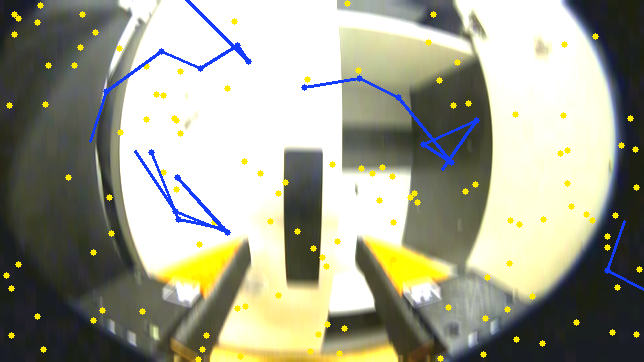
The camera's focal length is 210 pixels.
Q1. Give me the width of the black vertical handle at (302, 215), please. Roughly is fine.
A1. Close to 29 millimetres.

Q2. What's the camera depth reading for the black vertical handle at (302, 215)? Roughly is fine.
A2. It's roughly 155 millimetres from the lens.

